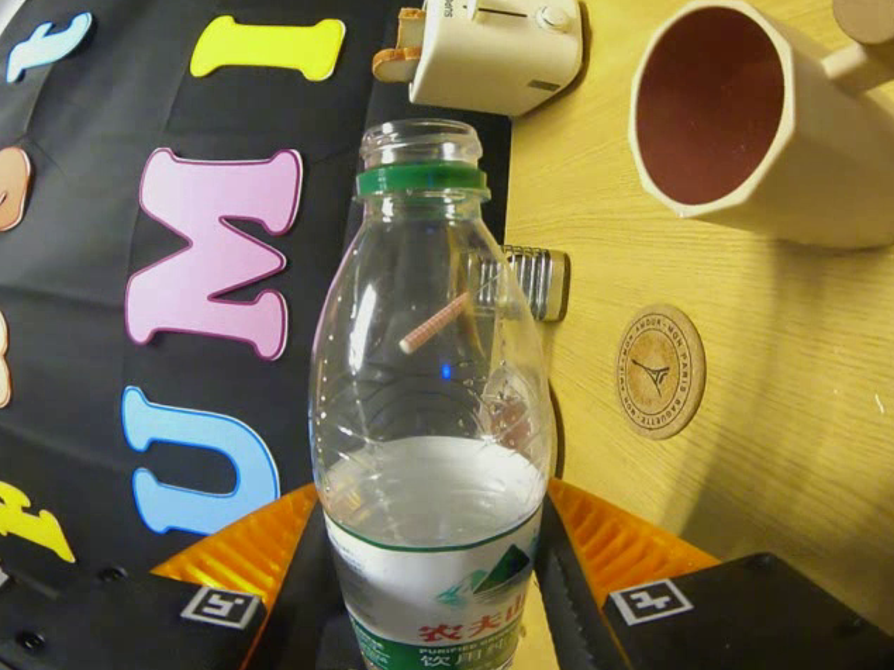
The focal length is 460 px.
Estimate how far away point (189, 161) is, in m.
0.626
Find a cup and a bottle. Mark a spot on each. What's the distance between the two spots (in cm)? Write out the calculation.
Cup: pixel (782, 155), depth ≈ 8.5 cm
Bottle: pixel (431, 408), depth ≈ 9.3 cm
Difference in the image plane ≈ 10.8 cm
Depth difference = 9.3 - 8.5 = 0.8 cm
Straight-line distance = √(difference in the image plane² + depth difference²) = √(10.8² + 0.8²) = 10.8 cm
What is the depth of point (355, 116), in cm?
66.1
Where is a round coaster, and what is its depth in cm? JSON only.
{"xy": [662, 345], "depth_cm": 28.5}
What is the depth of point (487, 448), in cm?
9.5
